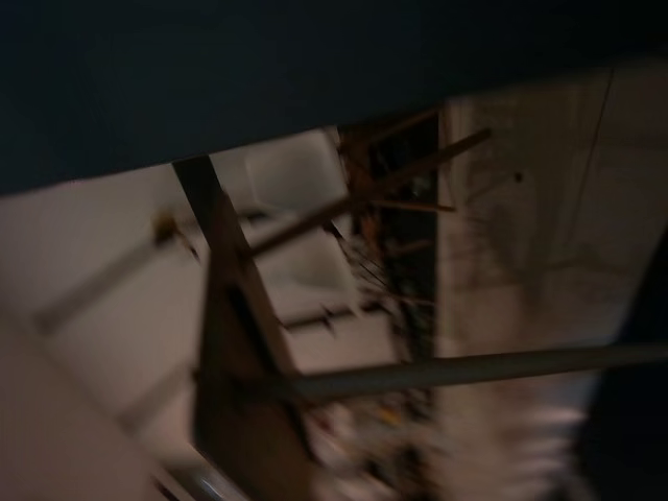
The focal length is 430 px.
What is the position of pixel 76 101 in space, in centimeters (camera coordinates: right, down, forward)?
(-7.6, -4.3, 12.3)

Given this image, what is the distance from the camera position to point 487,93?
0.404ft

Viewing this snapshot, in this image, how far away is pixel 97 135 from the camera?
128 mm

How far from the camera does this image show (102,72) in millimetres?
119

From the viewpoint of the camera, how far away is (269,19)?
4.46 inches

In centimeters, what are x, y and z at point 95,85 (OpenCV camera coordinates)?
(-6.9, -4.7, 12.1)

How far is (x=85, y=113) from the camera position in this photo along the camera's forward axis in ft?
0.408

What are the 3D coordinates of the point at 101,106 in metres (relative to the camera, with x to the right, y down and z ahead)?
(-0.069, -0.042, 0.124)

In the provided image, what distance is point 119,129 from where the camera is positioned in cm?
12.7

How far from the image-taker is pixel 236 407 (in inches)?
4.14

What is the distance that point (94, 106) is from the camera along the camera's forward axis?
0.406ft

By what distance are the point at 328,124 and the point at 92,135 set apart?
7.1 cm

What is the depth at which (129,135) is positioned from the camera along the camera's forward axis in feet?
0.420
